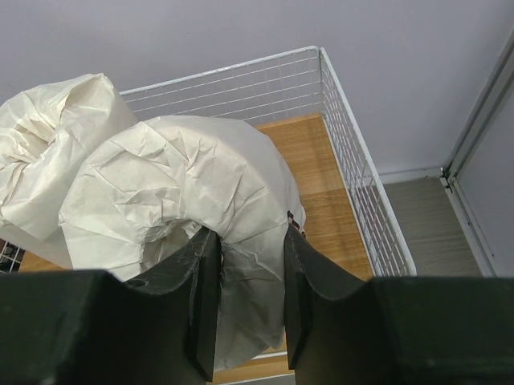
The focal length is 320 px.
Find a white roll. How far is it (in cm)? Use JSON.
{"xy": [54, 123], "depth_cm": 17.4}
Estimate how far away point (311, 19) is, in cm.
44.2
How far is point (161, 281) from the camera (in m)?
0.07
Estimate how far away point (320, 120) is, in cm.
30.2
